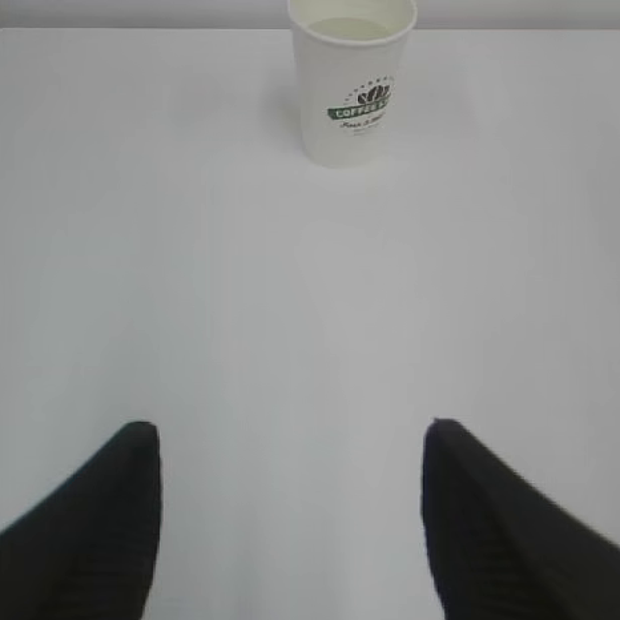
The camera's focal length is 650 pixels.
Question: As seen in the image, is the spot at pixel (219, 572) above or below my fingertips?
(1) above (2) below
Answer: (2) below

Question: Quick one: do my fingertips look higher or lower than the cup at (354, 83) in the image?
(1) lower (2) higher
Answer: (1) lower

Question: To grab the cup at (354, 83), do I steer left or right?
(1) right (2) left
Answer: (1) right

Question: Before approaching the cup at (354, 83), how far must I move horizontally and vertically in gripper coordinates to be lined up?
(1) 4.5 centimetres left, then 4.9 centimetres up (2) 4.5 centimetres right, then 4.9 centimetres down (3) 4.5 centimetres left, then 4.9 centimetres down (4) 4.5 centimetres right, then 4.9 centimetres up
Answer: (4) 4.5 centimetres right, then 4.9 centimetres up

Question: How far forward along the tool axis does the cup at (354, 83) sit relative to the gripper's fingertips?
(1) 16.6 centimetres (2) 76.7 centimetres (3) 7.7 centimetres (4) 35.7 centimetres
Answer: (4) 35.7 centimetres

